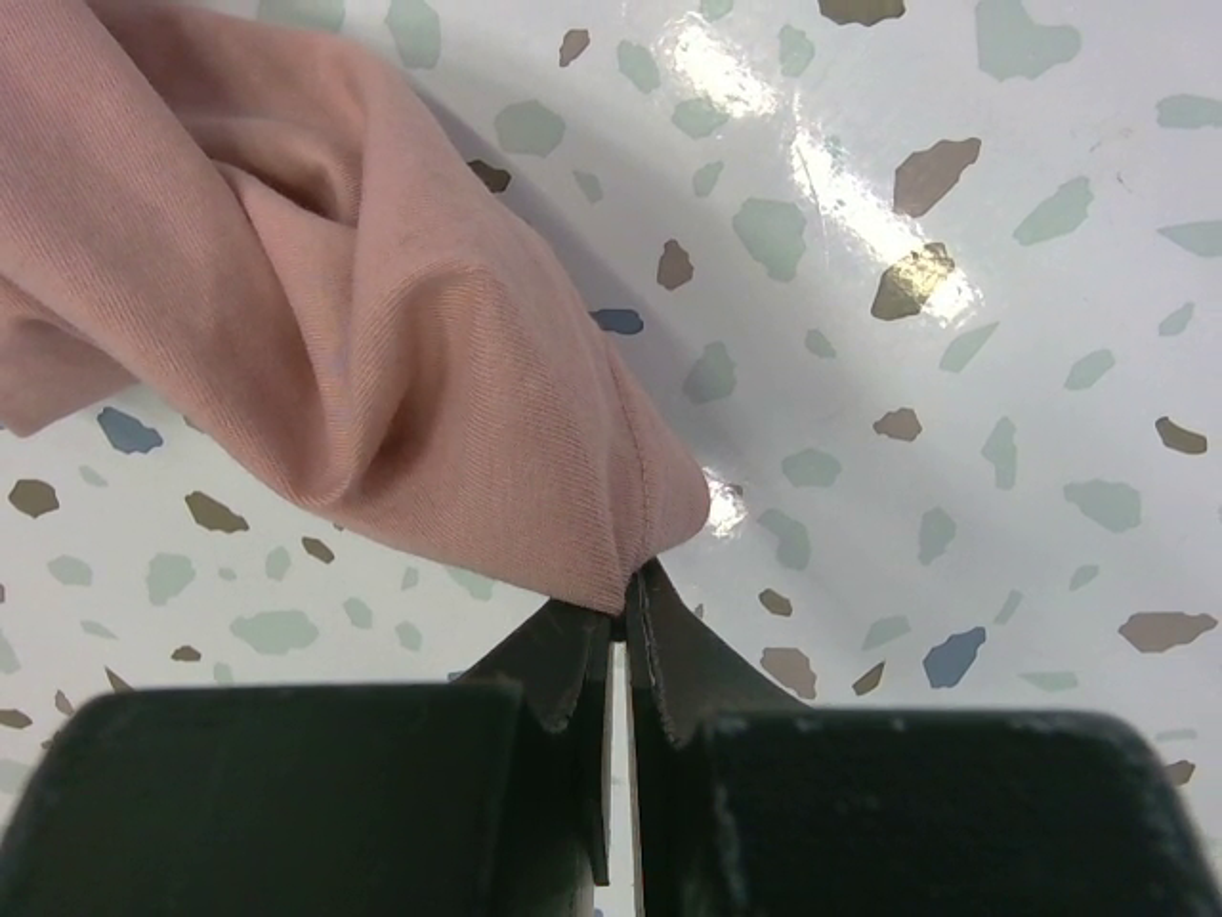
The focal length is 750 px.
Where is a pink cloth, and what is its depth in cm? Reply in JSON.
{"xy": [249, 230], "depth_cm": 13.5}
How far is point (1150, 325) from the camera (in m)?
0.168
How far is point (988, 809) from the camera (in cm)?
3.1
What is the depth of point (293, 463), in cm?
13.2
